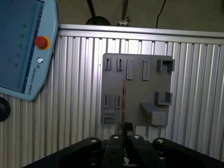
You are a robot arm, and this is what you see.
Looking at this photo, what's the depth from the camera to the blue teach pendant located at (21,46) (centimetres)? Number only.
38.4
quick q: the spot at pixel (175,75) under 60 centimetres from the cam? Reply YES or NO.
YES
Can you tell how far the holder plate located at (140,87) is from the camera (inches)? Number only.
16.3
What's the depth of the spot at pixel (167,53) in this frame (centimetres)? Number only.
41.3
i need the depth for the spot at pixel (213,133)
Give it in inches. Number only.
16.8
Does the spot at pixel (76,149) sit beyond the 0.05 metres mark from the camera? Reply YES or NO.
YES
